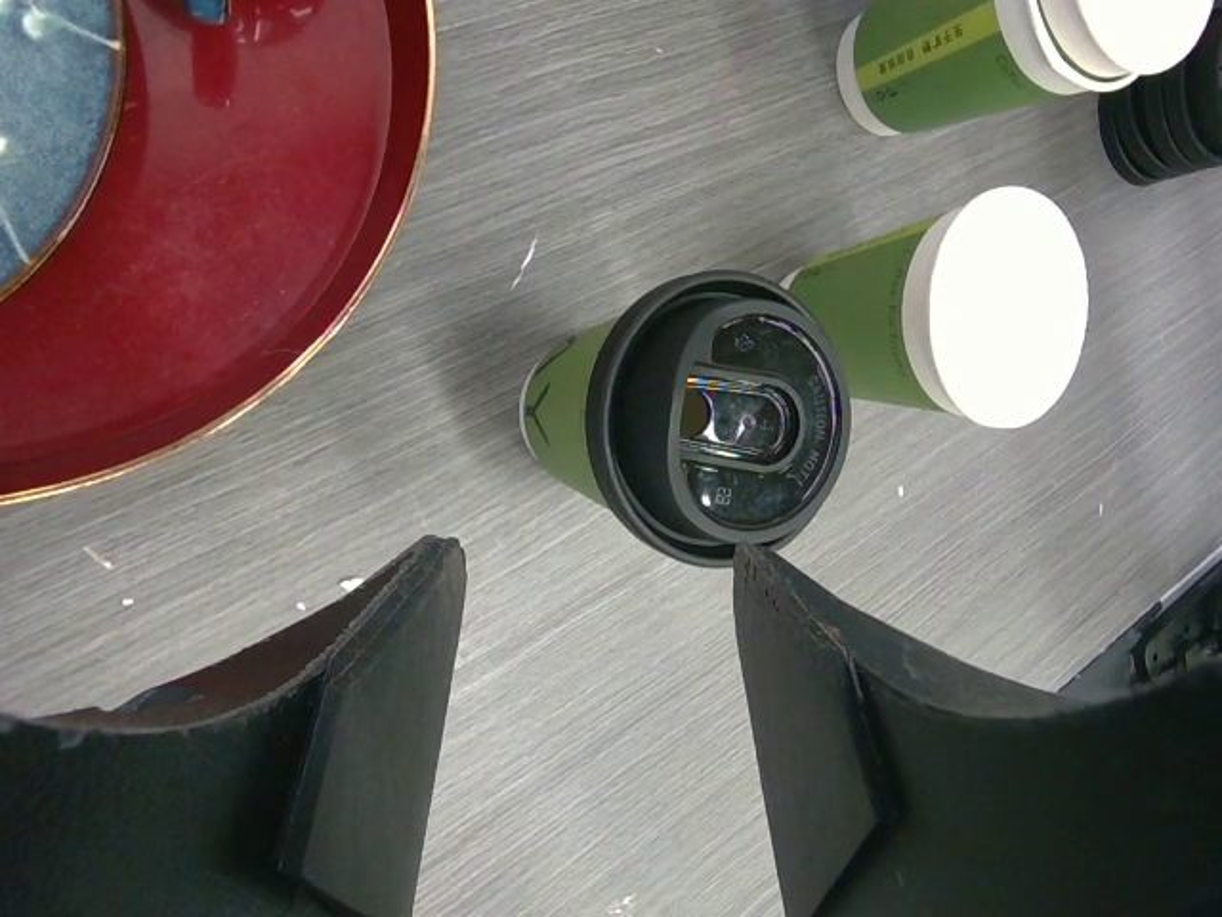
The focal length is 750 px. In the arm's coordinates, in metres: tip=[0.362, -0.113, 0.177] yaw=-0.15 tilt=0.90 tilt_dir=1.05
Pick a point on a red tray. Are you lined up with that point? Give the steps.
Red tray: at (228, 287)
Going straight down, the gripper lands at: (427, 488)
Gap right in the picture ≈ -0.068 m
Gap up in the picture ≈ 0.072 m
Picture right, in the arm's axes = (cos(yaw), sin(yaw)) = (cos(-0.15), sin(-0.15)) = (0.989, -0.149)
Picture up, in the arm's axes = (-sin(yaw), cos(yaw)) = (0.149, 0.989)
Move = gap right × picture right + gap up × picture up = -0.068 × (0.989, -0.149) + 0.072 × (0.149, 0.989) = (-0.057, 0.081) m
New position = tip + move = (0.362, -0.113) + (-0.057, 0.081) = (0.305, -0.032) m
Distance to move = √((-0.057)² + 0.081²) = 0.099 m
Lined up (within 0.02 m)? 0.099 ≥ 0.02, so no
